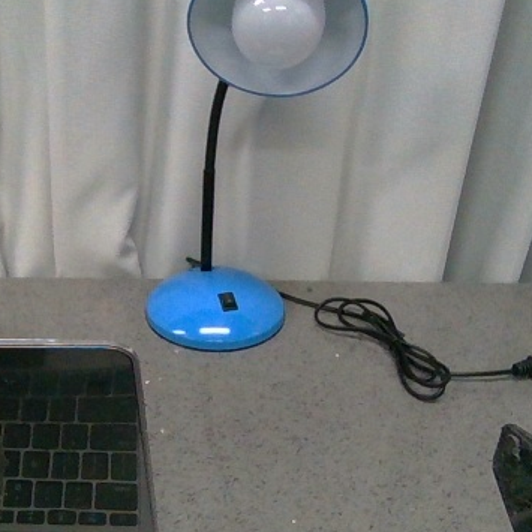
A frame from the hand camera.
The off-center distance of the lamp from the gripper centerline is 47 mm right.
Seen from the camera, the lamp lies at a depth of 363 mm.
